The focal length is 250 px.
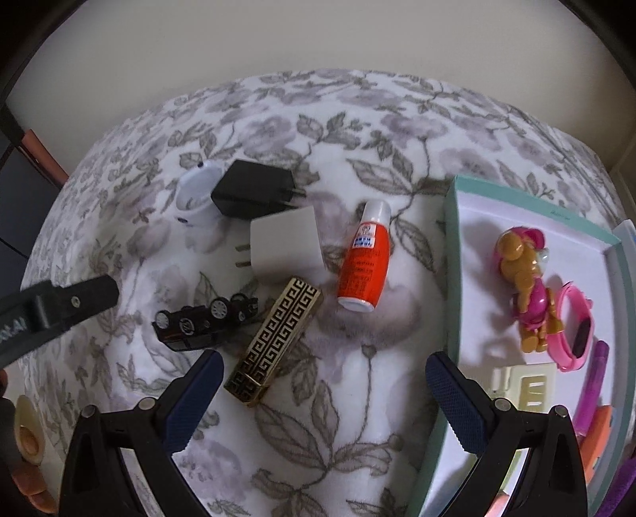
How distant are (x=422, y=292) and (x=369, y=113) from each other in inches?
7.90

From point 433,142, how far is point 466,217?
92 millimetres

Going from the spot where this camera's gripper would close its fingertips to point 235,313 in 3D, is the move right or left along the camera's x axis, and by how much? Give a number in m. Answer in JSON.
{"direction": "left", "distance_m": 0.048}

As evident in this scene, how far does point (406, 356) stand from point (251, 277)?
113 millimetres

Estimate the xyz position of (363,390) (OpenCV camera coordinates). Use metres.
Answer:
(0.023, 0.063, 0.129)

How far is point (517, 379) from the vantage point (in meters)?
0.093

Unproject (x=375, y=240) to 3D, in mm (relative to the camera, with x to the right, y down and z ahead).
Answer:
(31, -23, 140)

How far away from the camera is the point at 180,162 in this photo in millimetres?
231

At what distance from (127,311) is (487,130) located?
42.0 centimetres

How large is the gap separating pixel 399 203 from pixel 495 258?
0.081 meters

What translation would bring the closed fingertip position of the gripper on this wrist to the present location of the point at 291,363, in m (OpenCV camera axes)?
(-0.020, 0.013, 0.011)

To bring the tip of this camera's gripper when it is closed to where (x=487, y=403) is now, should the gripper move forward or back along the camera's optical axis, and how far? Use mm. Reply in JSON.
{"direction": "back", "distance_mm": 67}

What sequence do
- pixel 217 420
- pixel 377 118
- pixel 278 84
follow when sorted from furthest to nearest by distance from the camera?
pixel 278 84 → pixel 377 118 → pixel 217 420

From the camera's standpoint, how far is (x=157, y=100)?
0.362 meters

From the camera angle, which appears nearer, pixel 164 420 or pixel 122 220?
pixel 164 420

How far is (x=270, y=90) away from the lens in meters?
0.267

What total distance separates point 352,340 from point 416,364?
0.135 feet

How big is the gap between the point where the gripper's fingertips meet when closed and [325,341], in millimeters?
13

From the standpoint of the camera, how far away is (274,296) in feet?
0.514

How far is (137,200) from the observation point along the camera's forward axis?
22.1cm

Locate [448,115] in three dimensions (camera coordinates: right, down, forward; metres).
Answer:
(0.145, -0.191, 0.208)

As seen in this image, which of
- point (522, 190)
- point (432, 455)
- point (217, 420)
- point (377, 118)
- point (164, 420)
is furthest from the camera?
point (377, 118)

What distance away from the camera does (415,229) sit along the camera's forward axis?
6.35 inches

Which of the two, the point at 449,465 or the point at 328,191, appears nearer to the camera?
the point at 449,465

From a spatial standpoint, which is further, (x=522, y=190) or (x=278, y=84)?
(x=278, y=84)

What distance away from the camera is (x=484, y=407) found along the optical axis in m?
0.061

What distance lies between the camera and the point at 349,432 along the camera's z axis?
12.1cm
